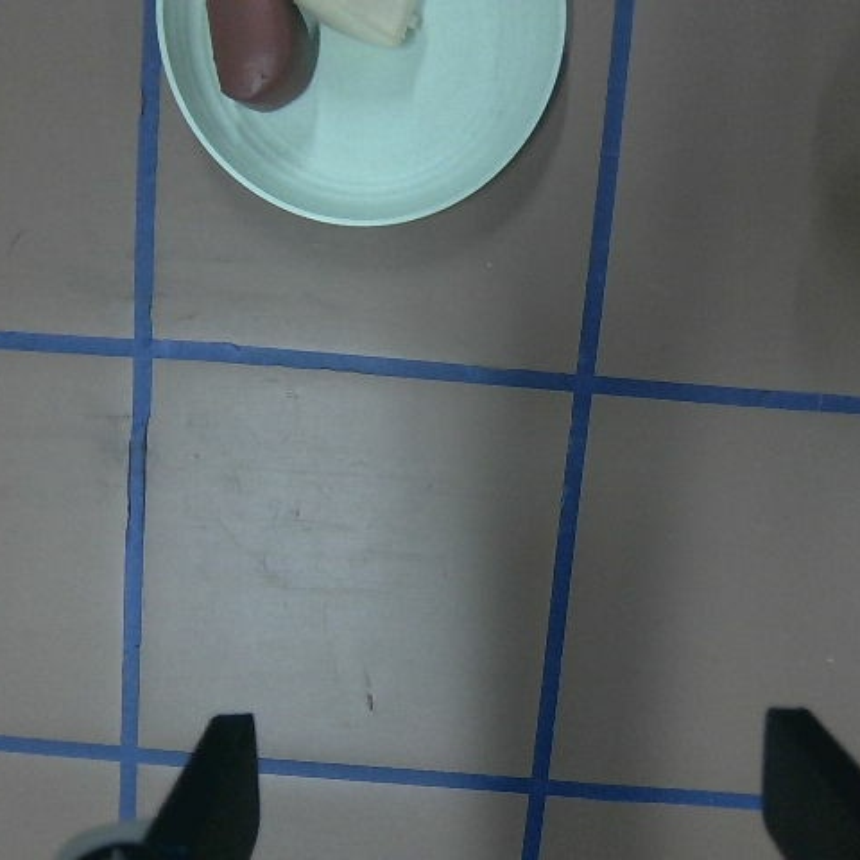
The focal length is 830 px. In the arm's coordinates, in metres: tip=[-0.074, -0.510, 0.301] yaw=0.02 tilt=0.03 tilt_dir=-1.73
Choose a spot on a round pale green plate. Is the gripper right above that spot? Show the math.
Round pale green plate: at (396, 133)
Going straight down, the gripper lands at: (465, 462)
Gap right in the image: about -0.036 m
Gap up in the image: about 0.176 m
Image right, in the arm's axes = (cos(yaw), sin(yaw)) = (cos(0.02), sin(0.02)) = (1.000, 0.020)
Image up, in the arm's axes = (-sin(yaw), cos(yaw)) = (-0.020, 1.000)
Move = gap right * image right + gap up * image up = -0.036 * (1.000, 0.020) + 0.176 * (-0.020, 1.000) = (-0.040, 0.175) m
Goal = tip + move = (-0.074, -0.510) + (-0.040, 0.175) = (-0.114, -0.335) m
Distance to move = sqrt((-0.040)^2 + 0.175^2) = 0.180 m
Lined up (within 0.02 m)? 0.180 >= 0.02, so no
